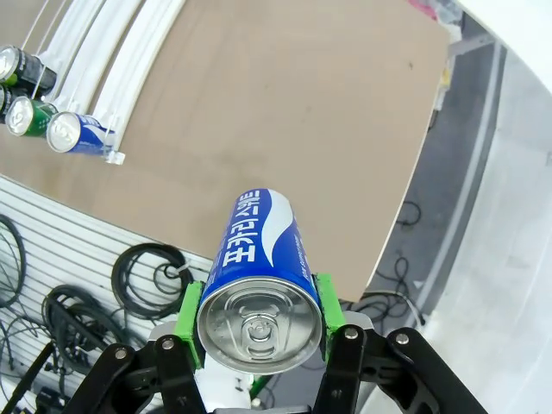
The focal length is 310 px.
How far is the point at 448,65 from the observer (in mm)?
1440

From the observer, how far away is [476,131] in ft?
4.95

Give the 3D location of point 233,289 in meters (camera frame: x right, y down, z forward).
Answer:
(-0.016, 0.028, 0.114)

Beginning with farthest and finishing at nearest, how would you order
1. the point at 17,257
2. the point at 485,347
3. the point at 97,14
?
the point at 485,347, the point at 17,257, the point at 97,14

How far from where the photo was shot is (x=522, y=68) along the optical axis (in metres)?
1.31

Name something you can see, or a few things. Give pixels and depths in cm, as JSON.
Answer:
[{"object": "blue can", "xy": [260, 268], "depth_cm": 12.1}]

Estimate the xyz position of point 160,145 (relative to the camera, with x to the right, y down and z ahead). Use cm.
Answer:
(-18.2, -10.9, 46.3)

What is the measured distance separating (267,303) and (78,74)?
51.6 cm

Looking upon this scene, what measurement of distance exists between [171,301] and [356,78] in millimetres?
582

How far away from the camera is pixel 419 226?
1.53 metres

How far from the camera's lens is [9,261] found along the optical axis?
566 millimetres

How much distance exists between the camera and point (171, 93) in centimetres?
45.2

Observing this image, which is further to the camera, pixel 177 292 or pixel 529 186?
pixel 529 186

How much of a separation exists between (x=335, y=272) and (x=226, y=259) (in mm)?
433

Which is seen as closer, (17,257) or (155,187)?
(155,187)

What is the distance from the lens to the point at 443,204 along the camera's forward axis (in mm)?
1538

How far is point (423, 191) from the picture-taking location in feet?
4.94
